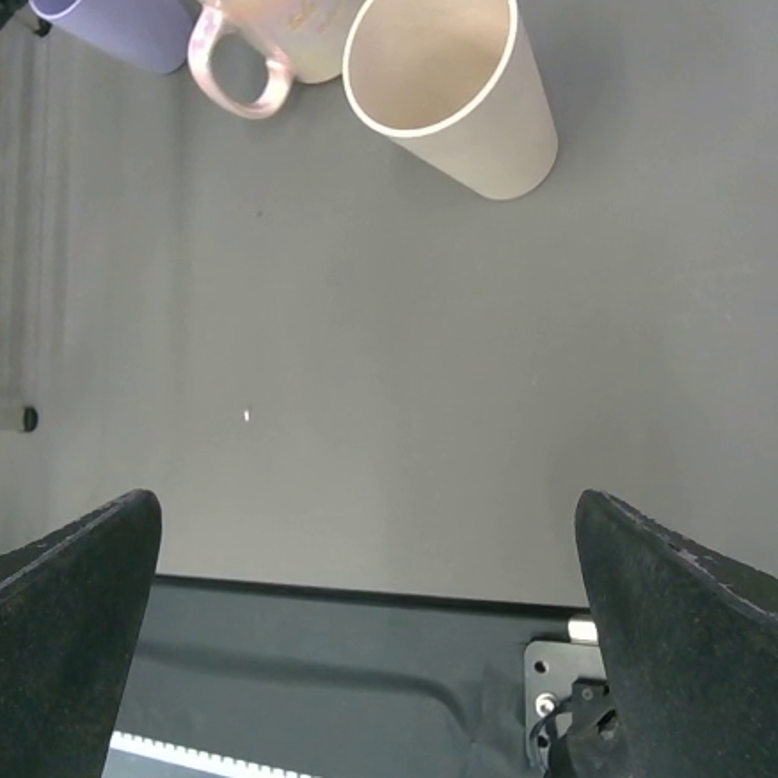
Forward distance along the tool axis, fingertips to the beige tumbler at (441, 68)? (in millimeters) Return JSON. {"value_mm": 308}
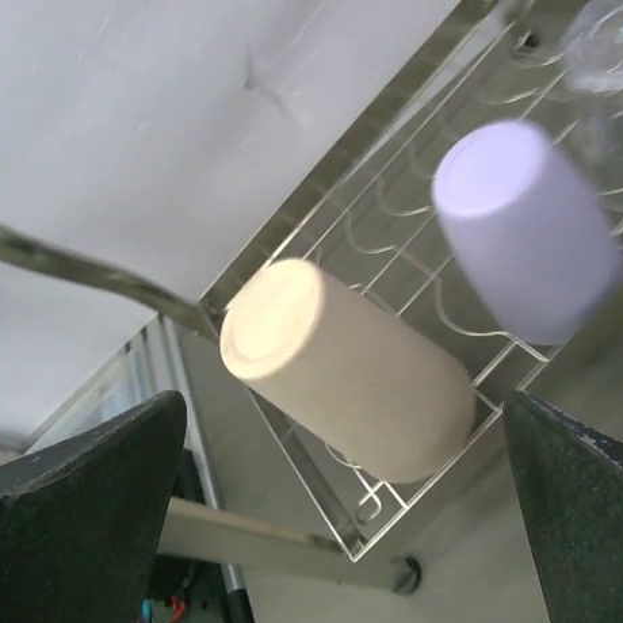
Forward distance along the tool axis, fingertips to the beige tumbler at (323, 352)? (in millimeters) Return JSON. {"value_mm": 58}
